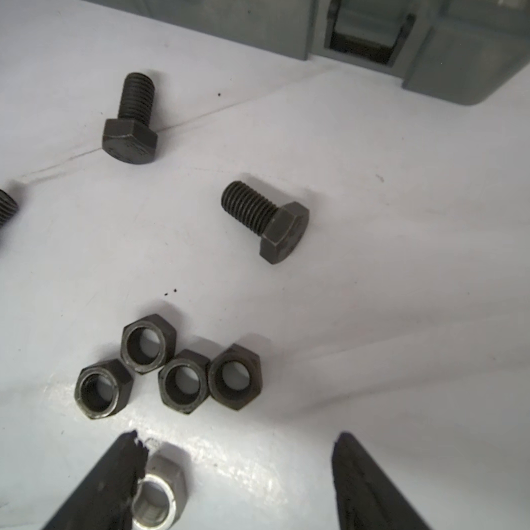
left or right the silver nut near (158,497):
left
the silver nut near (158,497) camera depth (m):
0.14
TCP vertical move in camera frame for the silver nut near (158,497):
down
